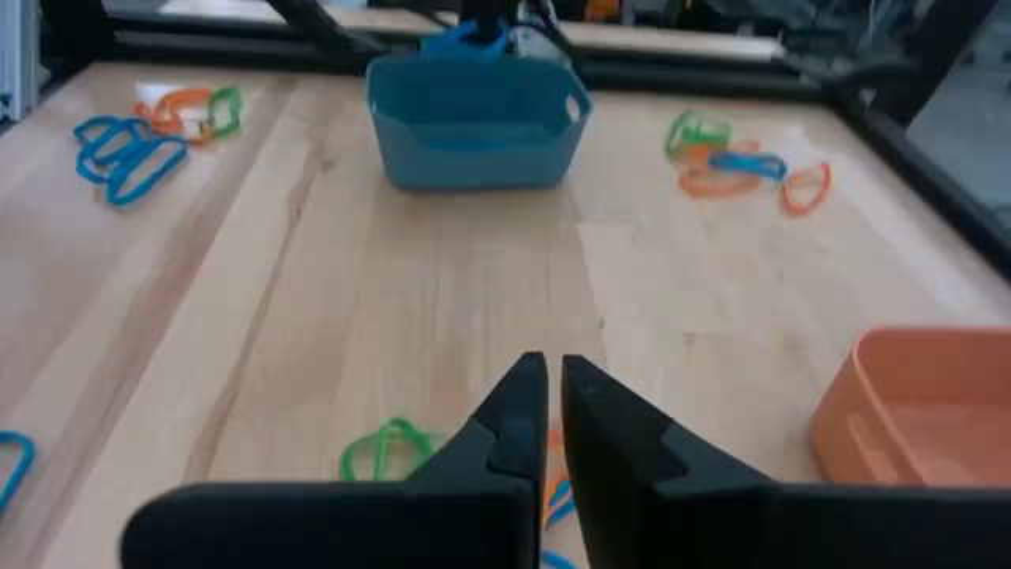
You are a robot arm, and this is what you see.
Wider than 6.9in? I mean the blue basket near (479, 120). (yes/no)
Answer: no
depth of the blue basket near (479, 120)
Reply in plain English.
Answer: Measured from the camera, the blue basket near (479, 120) is 16.7in away.
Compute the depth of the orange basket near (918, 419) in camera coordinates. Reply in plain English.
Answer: The orange basket near (918, 419) appears at a camera distance of 10.3in.
